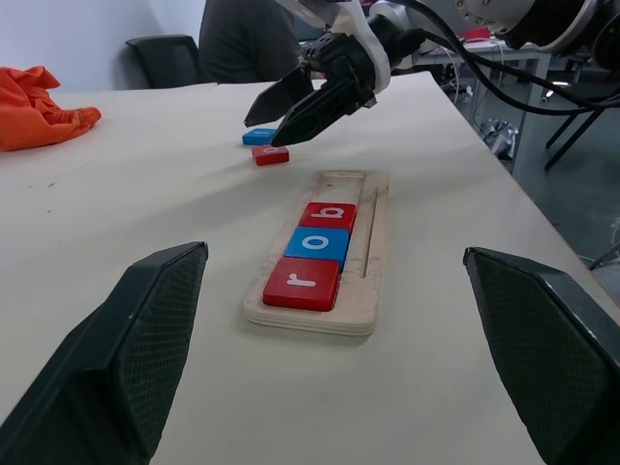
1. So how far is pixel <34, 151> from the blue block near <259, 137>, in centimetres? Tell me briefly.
Measured point to point, pixel <34, 151> and the blue block near <259, 137> are 26.5 centimetres apart.
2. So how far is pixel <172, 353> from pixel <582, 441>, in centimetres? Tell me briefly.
Measured point to point, pixel <172, 353> and pixel <582, 441> are 7.4 centimetres apart.
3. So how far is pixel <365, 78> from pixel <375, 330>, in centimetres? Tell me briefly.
Measured point to point, pixel <365, 78> and pixel <375, 330> are 19.4 centimetres apart.
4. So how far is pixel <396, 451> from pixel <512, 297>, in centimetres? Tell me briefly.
Measured point to point, pixel <396, 451> and pixel <512, 297> are 5.8 centimetres apart.
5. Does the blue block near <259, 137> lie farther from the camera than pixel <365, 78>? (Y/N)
Y.
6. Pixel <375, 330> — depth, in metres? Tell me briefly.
The distance from the camera to pixel <375, 330> is 0.154 metres.
